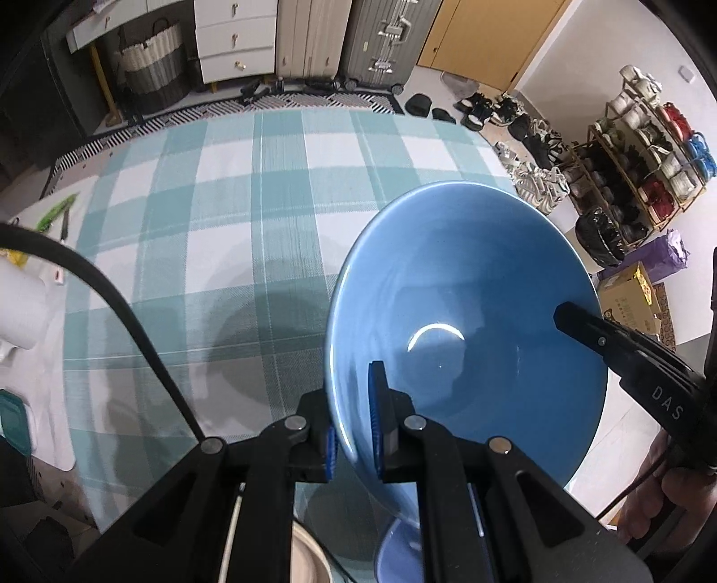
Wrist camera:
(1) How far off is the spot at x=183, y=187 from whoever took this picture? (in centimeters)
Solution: around 28.5 centimeters
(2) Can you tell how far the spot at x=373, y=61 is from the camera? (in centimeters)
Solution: around 92.0 centimeters
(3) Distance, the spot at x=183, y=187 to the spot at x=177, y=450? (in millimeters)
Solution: around 310 millimeters
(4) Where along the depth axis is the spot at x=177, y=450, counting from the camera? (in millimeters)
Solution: around 199 millimeters
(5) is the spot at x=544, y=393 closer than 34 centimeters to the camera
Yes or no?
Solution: yes
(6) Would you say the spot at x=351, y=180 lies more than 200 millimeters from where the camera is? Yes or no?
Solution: yes
